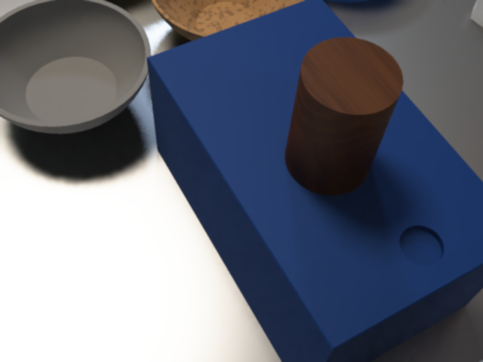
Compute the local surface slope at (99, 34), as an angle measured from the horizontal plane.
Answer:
51 degrees.
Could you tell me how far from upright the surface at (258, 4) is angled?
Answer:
50 degrees.
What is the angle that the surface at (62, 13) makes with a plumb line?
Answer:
26 degrees.
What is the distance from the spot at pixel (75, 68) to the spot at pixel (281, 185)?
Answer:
0.17 meters.
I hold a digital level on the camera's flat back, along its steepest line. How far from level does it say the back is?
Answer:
32 degrees.
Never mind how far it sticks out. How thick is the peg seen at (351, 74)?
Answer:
0.03 meters.
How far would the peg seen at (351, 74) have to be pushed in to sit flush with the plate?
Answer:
0.05 meters.
